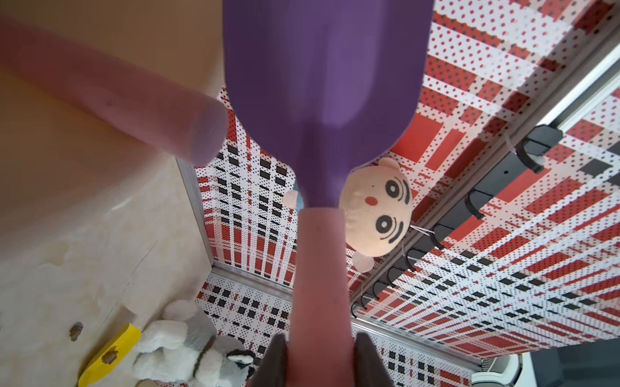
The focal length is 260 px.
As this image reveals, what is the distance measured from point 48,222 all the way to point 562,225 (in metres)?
0.519

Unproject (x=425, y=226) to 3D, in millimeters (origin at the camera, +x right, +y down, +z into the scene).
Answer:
(192, 51, 420)

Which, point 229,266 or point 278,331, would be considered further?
point 229,266

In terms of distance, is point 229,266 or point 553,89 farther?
point 229,266

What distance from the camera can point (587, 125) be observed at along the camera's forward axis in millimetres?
262

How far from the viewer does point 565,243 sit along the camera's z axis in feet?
1.230

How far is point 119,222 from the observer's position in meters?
0.369

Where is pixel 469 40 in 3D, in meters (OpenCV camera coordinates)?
(0.158, -0.141, 0.252)

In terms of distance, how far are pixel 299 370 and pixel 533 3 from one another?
1.032 feet

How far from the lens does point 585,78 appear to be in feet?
0.692

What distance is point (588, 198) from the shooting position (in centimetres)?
31.4

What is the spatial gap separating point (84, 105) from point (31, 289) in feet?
0.990

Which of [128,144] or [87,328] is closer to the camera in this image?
[128,144]

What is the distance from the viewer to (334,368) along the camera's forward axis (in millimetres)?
71

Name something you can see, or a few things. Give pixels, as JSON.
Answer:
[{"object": "purple hand trowel", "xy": [325, 54]}, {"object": "bucket", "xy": [8, 142]}]

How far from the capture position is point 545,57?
0.238 meters

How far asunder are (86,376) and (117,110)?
0.491 meters

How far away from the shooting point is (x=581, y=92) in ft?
0.719
